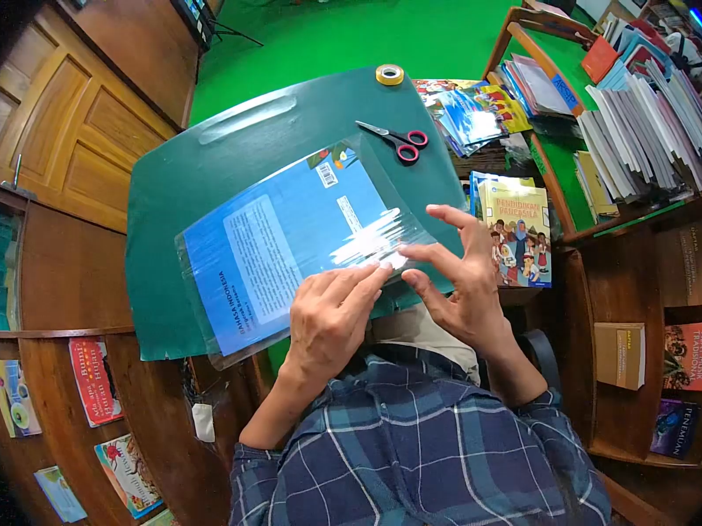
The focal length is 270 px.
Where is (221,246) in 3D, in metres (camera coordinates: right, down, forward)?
(-0.189, -0.024, 0.362)

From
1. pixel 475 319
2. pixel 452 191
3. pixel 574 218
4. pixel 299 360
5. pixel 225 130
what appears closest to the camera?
pixel 475 319

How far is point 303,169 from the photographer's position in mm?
369

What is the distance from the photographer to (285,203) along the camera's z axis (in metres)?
0.37

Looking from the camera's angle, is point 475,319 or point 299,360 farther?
point 299,360

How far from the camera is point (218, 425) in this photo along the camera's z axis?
678 millimetres

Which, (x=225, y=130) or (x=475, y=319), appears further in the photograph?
(x=225, y=130)

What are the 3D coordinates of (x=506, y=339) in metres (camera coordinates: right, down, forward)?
(0.164, 0.081, 0.243)

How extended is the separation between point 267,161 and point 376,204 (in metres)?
0.18

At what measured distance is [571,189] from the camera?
24.68 inches

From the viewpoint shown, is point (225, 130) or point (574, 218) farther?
point (574, 218)

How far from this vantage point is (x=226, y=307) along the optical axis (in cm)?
35.0

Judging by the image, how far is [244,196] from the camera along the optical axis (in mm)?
371

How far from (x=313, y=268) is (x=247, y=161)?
0.20m

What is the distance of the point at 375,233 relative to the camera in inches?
13.51

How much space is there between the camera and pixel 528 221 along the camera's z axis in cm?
62.6

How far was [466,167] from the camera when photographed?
0.92 meters

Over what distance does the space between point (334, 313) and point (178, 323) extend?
0.29m

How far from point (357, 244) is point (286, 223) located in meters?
0.10

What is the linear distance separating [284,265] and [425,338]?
0.952 feet

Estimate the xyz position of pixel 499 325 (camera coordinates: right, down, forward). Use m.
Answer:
(0.147, 0.063, 0.235)

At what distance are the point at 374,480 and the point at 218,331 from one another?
0.28 metres

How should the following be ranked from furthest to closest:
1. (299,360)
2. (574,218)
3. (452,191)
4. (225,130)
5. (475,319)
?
(574,218) > (225,130) > (452,191) > (299,360) > (475,319)
